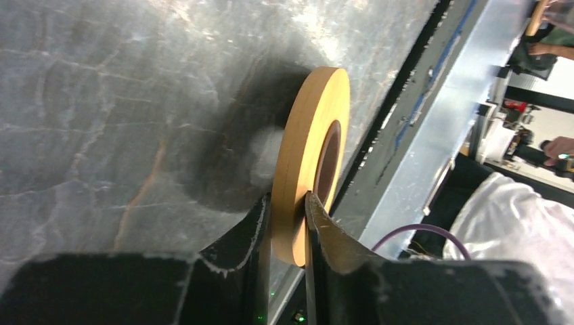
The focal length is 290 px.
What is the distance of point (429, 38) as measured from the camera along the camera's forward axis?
1.043 feet

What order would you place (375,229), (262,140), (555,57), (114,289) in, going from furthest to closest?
(555,57) → (375,229) → (262,140) → (114,289)

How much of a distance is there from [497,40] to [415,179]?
341 mm

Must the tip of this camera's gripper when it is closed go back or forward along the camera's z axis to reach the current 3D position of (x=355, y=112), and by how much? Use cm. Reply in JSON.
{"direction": "forward", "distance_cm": 10.3}

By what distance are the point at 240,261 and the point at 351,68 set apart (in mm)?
186

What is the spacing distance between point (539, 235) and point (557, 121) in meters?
3.309

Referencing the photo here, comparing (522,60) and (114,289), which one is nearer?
(114,289)

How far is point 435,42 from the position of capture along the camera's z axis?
0.333m

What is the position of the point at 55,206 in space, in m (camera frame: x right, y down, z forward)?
(-0.085, 0.016, 0.105)

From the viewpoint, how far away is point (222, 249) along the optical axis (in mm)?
79

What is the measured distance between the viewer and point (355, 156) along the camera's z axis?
304 mm

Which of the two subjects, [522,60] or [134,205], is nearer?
[134,205]

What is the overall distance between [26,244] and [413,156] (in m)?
0.447

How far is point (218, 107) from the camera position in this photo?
0.141 metres

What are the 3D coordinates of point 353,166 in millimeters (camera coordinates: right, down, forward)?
(66, 3, 310)

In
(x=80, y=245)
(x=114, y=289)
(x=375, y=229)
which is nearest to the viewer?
(x=114, y=289)

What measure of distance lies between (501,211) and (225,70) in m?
1.060

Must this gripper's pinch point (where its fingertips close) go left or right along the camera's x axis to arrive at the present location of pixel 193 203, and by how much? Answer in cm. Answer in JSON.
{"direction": "left", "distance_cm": 5.0}

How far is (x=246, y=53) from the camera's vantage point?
0.141 m

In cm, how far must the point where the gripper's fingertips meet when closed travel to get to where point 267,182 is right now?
5.0

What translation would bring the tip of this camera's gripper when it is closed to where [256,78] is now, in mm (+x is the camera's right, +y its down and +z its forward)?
(-17, -63, 3)

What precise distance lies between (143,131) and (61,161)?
0.095ft

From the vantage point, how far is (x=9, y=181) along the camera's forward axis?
92 millimetres

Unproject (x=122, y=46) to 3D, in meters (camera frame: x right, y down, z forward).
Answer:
(-0.058, -0.040, 0.100)

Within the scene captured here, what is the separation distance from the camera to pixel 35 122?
3.58 inches

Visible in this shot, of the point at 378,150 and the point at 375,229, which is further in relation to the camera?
the point at 375,229

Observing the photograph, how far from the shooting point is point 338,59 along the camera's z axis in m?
0.201
